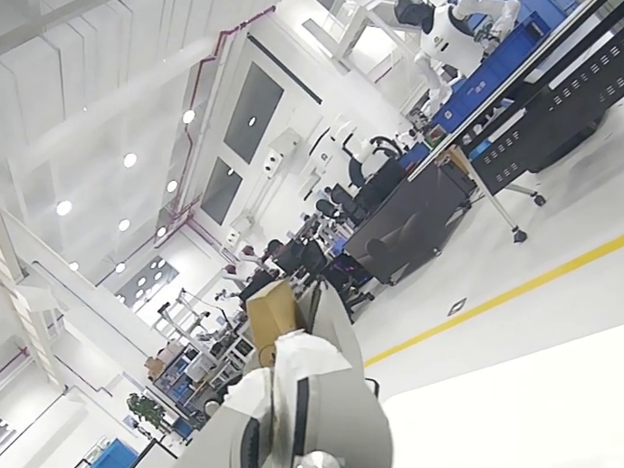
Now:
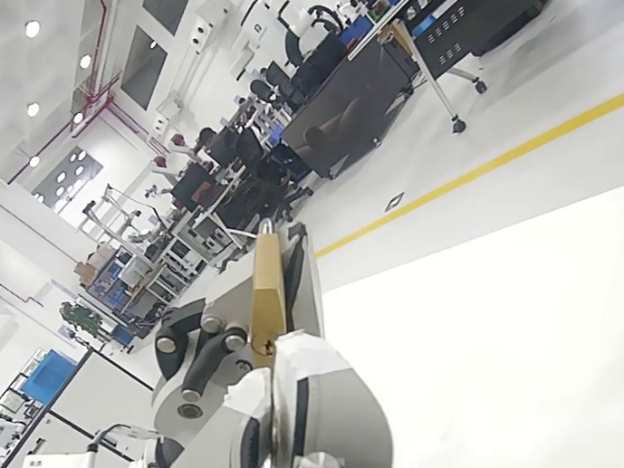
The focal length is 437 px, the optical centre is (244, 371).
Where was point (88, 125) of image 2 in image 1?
[169, 238]
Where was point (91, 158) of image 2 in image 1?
[169, 266]
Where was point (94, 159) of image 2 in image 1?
[172, 267]
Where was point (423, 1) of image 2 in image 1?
[478, 128]
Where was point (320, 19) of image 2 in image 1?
[380, 147]
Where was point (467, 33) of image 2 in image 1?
[523, 154]
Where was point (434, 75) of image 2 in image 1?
[492, 191]
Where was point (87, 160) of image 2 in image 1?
[165, 267]
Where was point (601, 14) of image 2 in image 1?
out of view
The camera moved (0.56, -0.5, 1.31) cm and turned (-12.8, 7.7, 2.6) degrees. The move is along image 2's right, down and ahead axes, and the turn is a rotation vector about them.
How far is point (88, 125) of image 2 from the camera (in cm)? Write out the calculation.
Same point in image 1: (169, 238)
Lens distortion: too large to triangulate
Depth by eye ≈ 584.7 cm
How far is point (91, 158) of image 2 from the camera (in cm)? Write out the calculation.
Same point in image 1: (169, 266)
Lens distortion: small
Without the rotation = (169, 266) rotated by (12.8, -7.7, -2.6) degrees = (89, 154)
Shift in y = 154 − 158 = -4 px, too small to triangulate
Depth by eye ≈ 587.1 cm
